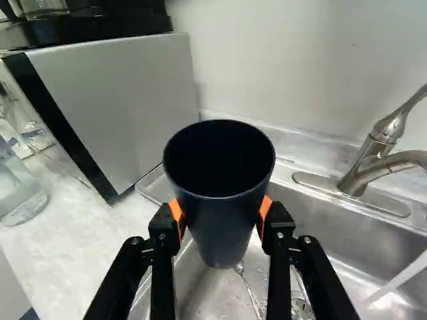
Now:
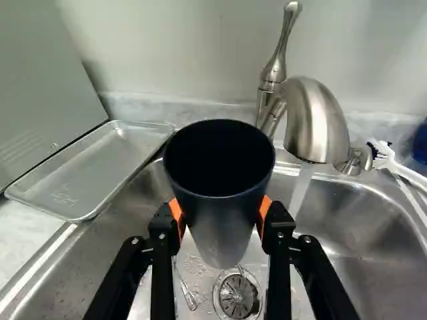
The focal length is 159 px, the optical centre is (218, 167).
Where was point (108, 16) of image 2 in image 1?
[226, 51]
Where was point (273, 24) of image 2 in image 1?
[390, 76]
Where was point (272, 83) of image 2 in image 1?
[387, 136]
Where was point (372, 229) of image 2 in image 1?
out of view
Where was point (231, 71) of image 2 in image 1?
[330, 109]
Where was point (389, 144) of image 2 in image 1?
out of view
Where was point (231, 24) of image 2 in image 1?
[345, 70]
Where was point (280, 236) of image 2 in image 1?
on the gripper
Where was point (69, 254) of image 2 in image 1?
[189, 248]
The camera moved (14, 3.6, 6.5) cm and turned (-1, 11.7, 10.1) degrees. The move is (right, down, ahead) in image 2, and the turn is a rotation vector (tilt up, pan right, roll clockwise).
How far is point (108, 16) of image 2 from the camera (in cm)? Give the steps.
In image 1: (226, 51)
Lens distortion: too large to triangulate
Estimated depth ≈ 37.3 cm
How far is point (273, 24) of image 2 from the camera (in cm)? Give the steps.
In image 1: (390, 76)
Lens distortion: too large to triangulate
Estimated depth ≈ 31.3 cm
